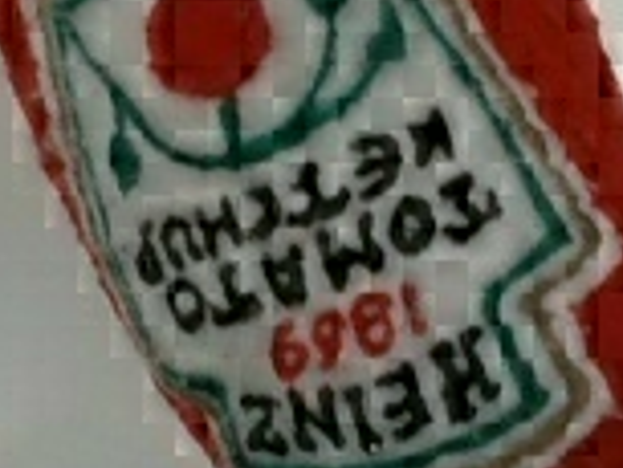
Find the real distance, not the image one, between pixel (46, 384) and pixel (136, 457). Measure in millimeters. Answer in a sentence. A straight line from pixel (46, 384) to pixel (136, 457) would be 27 mm long.
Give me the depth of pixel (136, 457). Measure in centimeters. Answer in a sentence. Seen from the camera, pixel (136, 457) lies at a depth of 28 cm.
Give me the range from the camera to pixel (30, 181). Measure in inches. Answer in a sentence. The z-distance from the camera to pixel (30, 181) is 12 in.
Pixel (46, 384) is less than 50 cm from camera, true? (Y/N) Y.
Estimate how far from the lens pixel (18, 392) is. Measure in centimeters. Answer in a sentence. From where the picture was taken, pixel (18, 392) is about 29 cm away.
